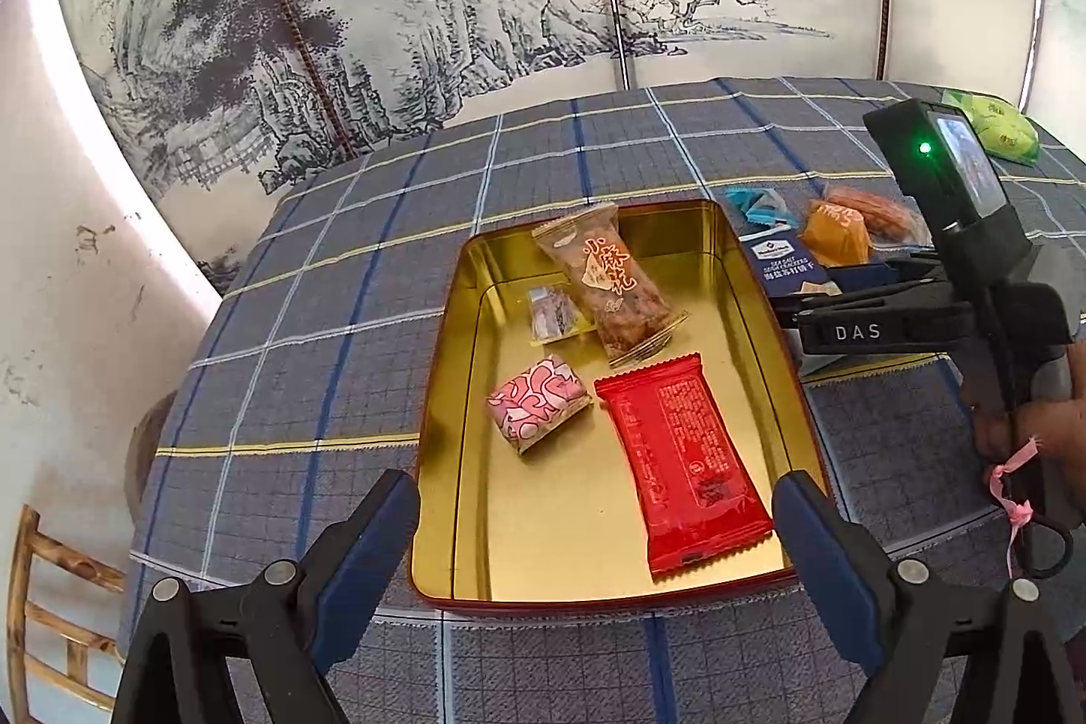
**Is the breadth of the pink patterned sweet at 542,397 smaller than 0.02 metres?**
no

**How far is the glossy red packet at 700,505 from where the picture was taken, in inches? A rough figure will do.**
roughly 8 inches

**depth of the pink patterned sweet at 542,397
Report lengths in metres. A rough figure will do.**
roughly 0.24 metres

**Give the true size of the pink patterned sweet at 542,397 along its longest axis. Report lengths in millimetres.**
roughly 49 millimetres

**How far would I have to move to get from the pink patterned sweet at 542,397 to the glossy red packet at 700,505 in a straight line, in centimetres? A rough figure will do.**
roughly 10 centimetres

